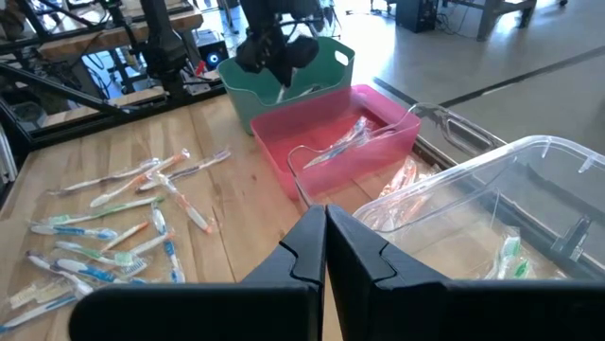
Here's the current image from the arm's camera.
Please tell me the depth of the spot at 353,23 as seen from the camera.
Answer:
About 3.848 meters.
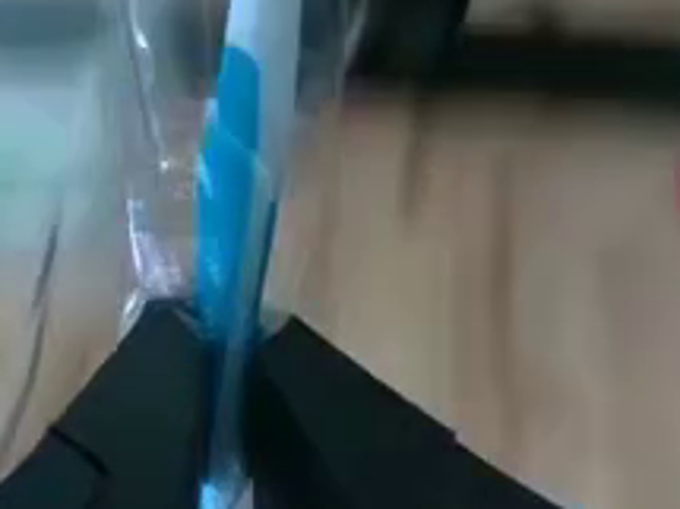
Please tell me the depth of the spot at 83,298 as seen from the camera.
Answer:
About 0.461 meters.
